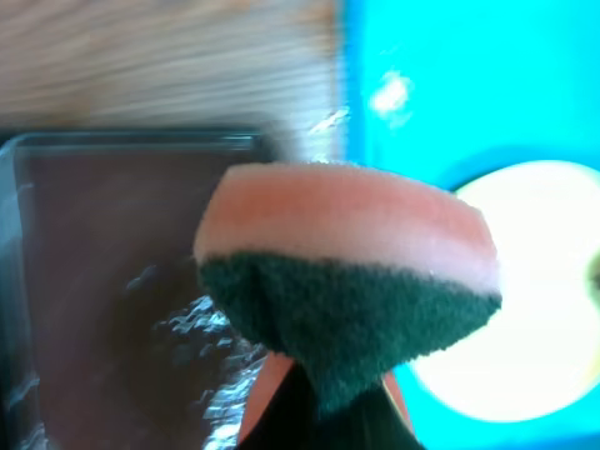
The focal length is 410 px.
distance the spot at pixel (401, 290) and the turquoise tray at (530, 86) About 0.287 m.
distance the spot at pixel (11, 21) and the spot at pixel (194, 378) About 0.251 m.
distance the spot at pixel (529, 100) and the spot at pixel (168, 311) About 0.295 m.
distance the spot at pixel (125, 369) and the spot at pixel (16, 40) About 0.218 m.
